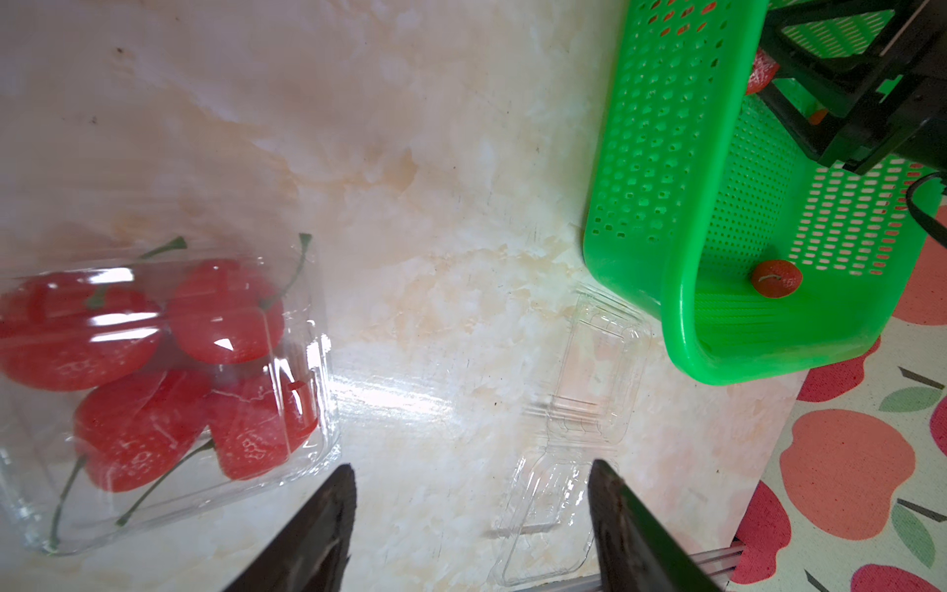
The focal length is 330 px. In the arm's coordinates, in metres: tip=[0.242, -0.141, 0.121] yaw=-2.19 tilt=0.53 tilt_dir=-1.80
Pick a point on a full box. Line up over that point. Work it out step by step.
Full box: at (168, 378)
Where the gripper would land: (375, 338)
Error right in the image ≈ -0.083 m
Error up in the image ≈ 0.012 m, ignoring height (the point only appears below the landing spot because of the viewpoint)
Image right, in the arm's axes = (cos(yaw), sin(yaw)) = (cos(-2.19), sin(-2.19)) = (-0.580, -0.814)
Image up, in the arm's axes = (-sin(yaw), cos(yaw)) = (0.814, -0.580)
Move = error right × image right + error up × image up = -0.083 × (-0.580, -0.814) + 0.012 × (0.814, -0.580) = (0.058, 0.061) m
Target = tip + move = (0.242, -0.141) + (0.058, 0.061) = (0.300, -0.080) m
Distance to move = √(0.058² + 0.061²) = 0.084 m
Already lined up (within 0.02 m)? 0.084 ≥ 0.02, so no
